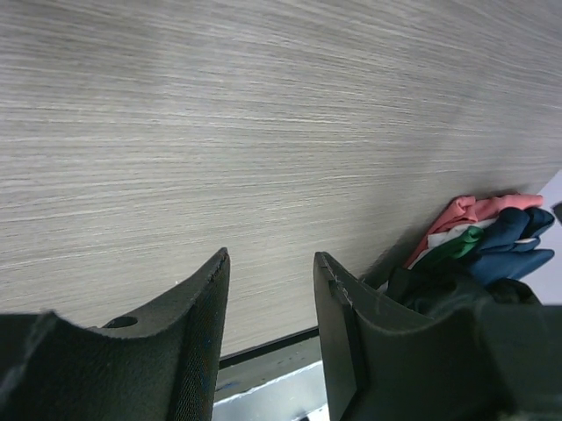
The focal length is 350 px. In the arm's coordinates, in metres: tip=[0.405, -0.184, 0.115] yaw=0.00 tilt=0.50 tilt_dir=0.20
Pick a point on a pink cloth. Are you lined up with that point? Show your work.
Pink cloth: pixel (465, 210)
Spot straight below the gripper: (198, 140)
Gap right in the picture ≈ 0.326 m
Gap up in the picture ≈ -0.195 m
Picture right, in the arm's axes = (cos(yaw), sin(yaw)) = (cos(0.00), sin(0.00)) = (1.000, 0.000)
Picture up, in the arm's axes = (-sin(yaw), cos(yaw)) = (0.000, 1.000)
Move = gap right × picture right + gap up × picture up = 0.326 × (1.000, 0.000) + (-0.195) × (0.000, 1.000) = (0.326, -0.195) m
New position = tip + move = (0.405, -0.184) + (0.326, -0.195) = (0.731, -0.379) m
Length of the move = √(0.326² + (-0.195)²) = 0.380 m
Lined up (within 0.02 m)? 0.380 ≥ 0.02, so no
